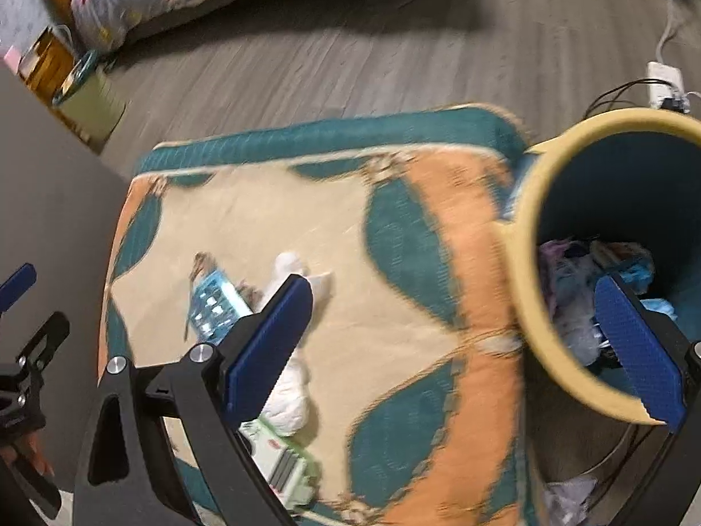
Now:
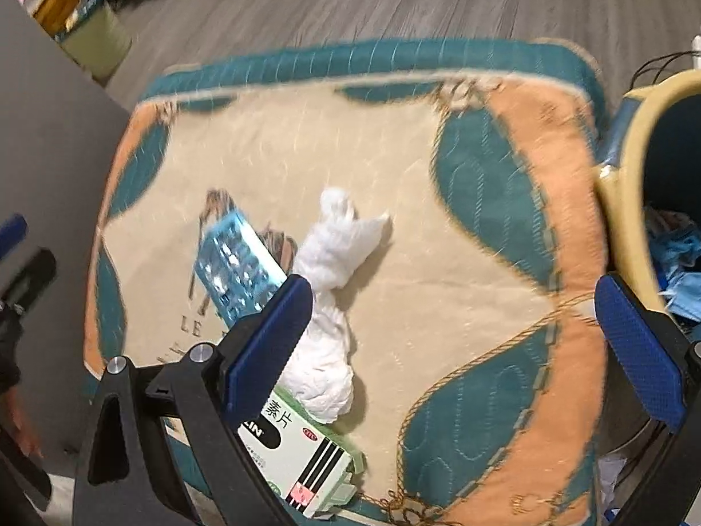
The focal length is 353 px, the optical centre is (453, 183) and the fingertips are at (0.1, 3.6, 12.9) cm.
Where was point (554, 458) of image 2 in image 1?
[471, 471]
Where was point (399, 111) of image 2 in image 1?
[337, 185]
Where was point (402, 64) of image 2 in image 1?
[338, 143]
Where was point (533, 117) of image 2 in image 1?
[444, 182]
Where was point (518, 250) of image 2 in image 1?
[429, 297]
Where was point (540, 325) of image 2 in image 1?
[447, 359]
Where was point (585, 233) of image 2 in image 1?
[489, 280]
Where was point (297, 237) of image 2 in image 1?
[264, 291]
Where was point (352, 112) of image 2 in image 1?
[302, 186]
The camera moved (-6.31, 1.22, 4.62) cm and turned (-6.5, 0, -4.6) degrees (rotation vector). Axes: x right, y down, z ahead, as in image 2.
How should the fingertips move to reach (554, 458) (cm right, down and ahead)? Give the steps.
Same point in image 1: (471, 471)
Lens distortion: too large to triangulate
Depth ≈ 15.8 cm
Right of the camera ≈ 6.1 cm
Down from the camera ≈ 16.6 cm
Offset = (right, down, depth) − fingertips = (6.1, 16.6, 15.8) − (0.1, 3.6, 12.9) = (6.0, 13.0, 2.9) cm
If I closed now, would that point be between the fingertips? no
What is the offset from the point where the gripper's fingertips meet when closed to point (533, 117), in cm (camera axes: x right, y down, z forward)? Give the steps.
Same point in image 1: (444, 182)
Lens distortion: small
With the camera's turn undone = (444, 182) rotated by (6.5, 0, 4.6) degrees = (446, 141)
Shift in x = 446 − 533 = -87 px
Pixels from centre = 446 − 453 = -7 px
Depth = (focal length × move right − pixels from centre × move ahead) / shift = (353 × (-6.31) − (-7) × 4.62) / (-87) = (-2227.43 − (-32.34)) / (-87) = -2195.09 / (-87) = 25.2 cm
Right of the camera ≈ 5.9 cm
Down from the camera ≈ -4.8 cm
Offset = (right, down, depth) − fingertips = (5.9, -4.8, 25.2) − (0.1, 3.6, 12.9) = (5.8, -8.4, 12.3) cm
If I closed now, would that point be between the fingertips? no
